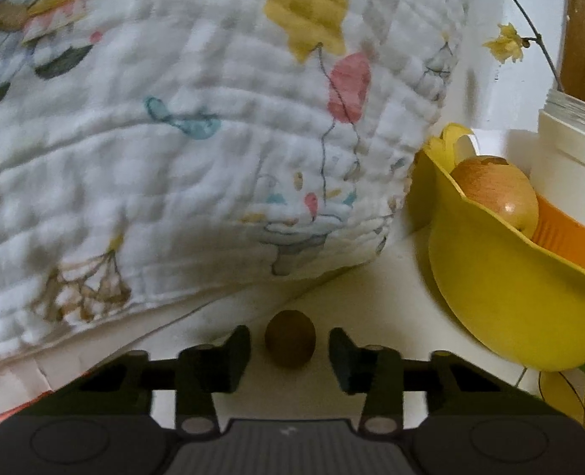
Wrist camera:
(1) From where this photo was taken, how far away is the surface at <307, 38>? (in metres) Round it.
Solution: 0.08 m
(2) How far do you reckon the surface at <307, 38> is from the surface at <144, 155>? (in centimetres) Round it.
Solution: 6 cm
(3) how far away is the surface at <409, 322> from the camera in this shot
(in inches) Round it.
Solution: 7 in
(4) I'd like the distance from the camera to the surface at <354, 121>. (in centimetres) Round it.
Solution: 11 cm
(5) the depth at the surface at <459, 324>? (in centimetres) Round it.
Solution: 19 cm
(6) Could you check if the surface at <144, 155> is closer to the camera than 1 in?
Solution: Nope
